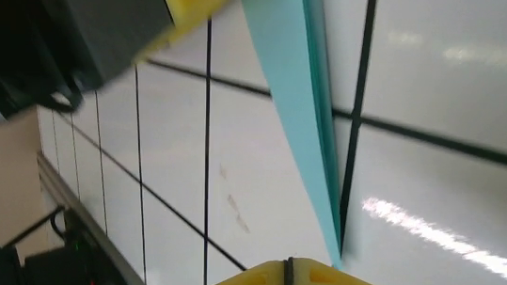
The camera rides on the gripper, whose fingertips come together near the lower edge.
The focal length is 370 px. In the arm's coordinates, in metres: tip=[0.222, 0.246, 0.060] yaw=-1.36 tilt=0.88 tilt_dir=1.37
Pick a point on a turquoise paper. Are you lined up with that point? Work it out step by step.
Turquoise paper: pixel (282, 0)
Going straight down, the gripper lands at: (402, 224)
Offset right in the picture ≈ -0.054 m
Offset up in the picture ≈ 0.083 m
Picture right, in the arm's axes = (cos(yaw), sin(yaw)) = (cos(-1.36), sin(-1.36)) = (0.209, -0.978)
Picture up, in the arm's axes = (-sin(yaw), cos(yaw)) = (0.978, 0.209)
Move = offset right × picture right + offset up × picture up = -0.054 × (0.209, -0.978) + 0.083 × (0.978, 0.209) = (0.070, 0.070) m
Goal = tip + move = (0.222, 0.246) + (0.070, 0.070) = (0.292, 0.316) m
Length of the move = √(0.070² + 0.070²) = 0.099 m
Lined up (within 0.02 m)? 0.099 ≥ 0.02, so no
